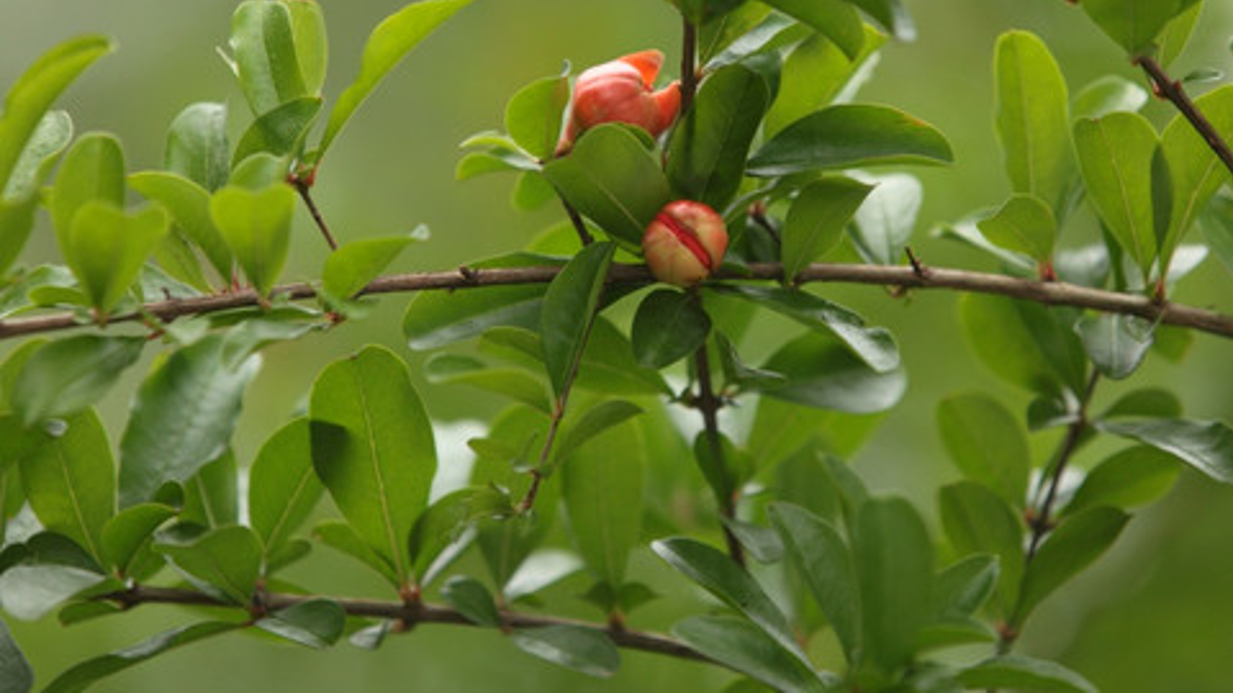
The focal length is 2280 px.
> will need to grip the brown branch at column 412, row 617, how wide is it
Close to 4 millimetres.
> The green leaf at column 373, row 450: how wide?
My estimate is 23 millimetres.
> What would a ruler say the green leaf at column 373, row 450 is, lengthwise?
It's about 44 millimetres long.
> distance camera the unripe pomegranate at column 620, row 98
Close to 420 millimetres.
